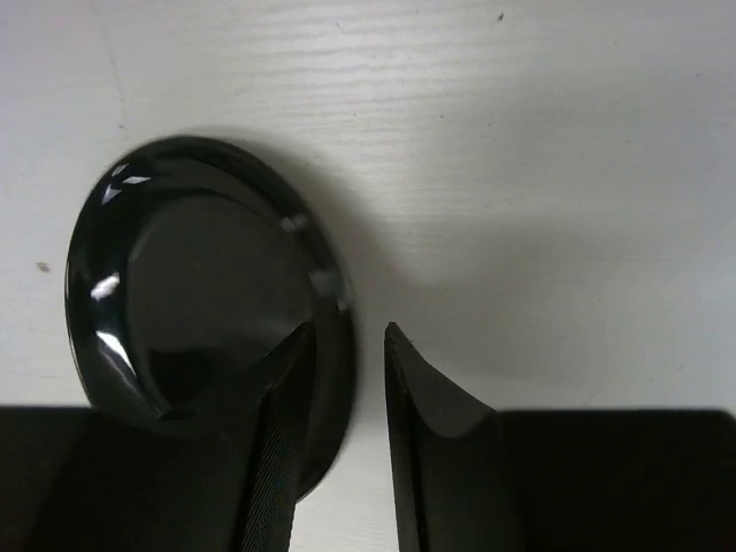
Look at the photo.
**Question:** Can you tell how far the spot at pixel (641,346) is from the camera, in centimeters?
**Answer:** Its depth is about 16.2 centimeters.

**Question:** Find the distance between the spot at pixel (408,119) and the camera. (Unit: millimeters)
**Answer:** About 151 millimeters.

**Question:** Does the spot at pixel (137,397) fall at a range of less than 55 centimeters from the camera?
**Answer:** yes

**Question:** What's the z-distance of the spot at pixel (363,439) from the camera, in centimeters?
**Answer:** Estimated at 21.2 centimeters.

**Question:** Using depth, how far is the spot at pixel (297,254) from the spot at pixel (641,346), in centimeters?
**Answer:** It comes to 13.1 centimeters.

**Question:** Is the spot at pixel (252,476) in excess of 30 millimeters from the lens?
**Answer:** yes

